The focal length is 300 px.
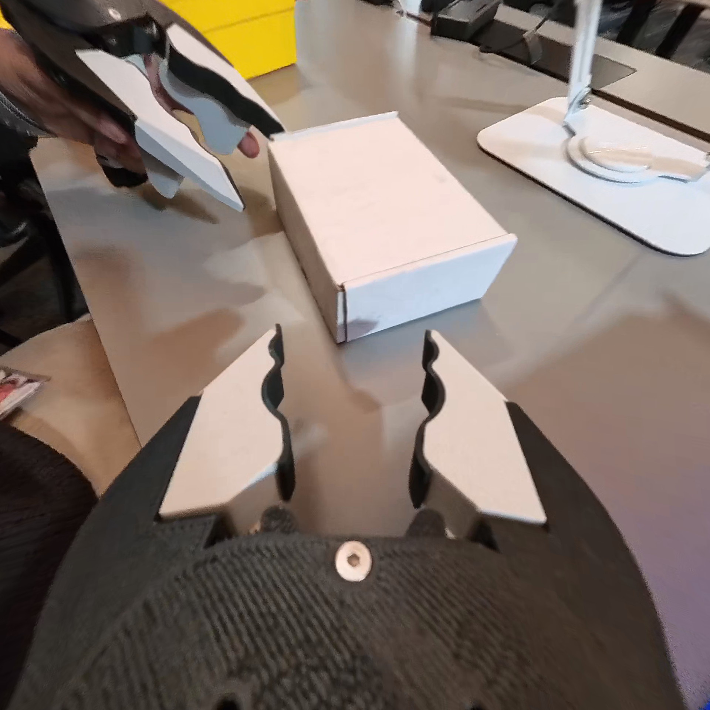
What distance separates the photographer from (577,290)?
0.219 meters

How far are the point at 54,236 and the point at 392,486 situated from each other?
1370 millimetres

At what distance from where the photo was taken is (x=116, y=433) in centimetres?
25.0

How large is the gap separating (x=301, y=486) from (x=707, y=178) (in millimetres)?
442

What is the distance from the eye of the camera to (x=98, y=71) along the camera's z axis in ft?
0.524

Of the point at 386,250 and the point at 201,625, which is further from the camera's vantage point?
the point at 386,250

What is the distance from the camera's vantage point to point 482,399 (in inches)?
3.54

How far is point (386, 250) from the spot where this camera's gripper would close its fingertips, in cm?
4.7

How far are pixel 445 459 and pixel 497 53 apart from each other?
607 mm

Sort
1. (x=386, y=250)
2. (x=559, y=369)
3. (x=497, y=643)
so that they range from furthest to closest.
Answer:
(x=559, y=369) > (x=386, y=250) > (x=497, y=643)

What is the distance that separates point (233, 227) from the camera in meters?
0.250

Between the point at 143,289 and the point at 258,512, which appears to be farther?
the point at 143,289

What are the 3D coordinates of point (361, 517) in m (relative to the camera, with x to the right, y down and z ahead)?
(0.003, 0.081, 0.148)

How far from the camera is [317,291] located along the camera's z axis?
197 mm

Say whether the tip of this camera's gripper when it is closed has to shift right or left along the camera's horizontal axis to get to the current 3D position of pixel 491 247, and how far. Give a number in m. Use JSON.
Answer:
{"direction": "right", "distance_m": 0.076}

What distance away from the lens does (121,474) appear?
0.226ft

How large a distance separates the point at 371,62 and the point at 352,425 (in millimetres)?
504

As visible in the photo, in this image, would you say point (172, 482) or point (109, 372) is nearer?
point (172, 482)

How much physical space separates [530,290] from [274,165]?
0.668 ft

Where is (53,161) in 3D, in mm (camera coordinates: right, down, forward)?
(-298, -191, 294)

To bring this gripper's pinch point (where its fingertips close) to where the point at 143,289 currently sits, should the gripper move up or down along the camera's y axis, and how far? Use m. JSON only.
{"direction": "up", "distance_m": 0.033}

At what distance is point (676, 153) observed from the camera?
297mm

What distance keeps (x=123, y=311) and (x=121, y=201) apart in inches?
5.10

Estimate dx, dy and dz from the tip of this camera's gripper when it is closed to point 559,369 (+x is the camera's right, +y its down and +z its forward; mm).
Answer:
(129, 23, 35)

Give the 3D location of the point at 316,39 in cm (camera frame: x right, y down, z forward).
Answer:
(-5.9, -47.8, 45.1)

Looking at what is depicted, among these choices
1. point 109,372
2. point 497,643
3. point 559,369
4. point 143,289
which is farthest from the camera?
point 109,372

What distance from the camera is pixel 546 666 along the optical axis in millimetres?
40
